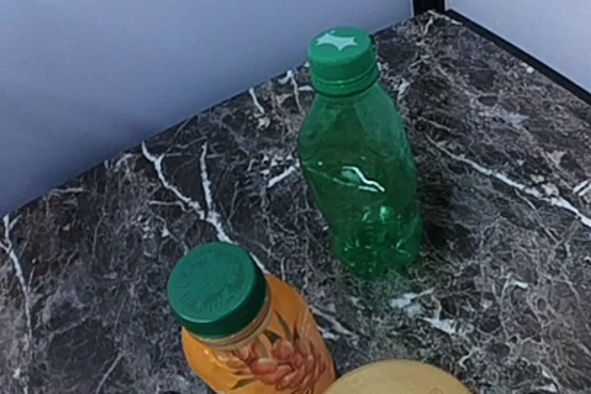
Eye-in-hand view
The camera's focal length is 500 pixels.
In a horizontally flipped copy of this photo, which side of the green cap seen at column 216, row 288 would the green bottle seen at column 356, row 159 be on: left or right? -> left
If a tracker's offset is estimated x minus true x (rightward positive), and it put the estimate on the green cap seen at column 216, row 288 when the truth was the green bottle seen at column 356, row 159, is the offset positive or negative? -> negative
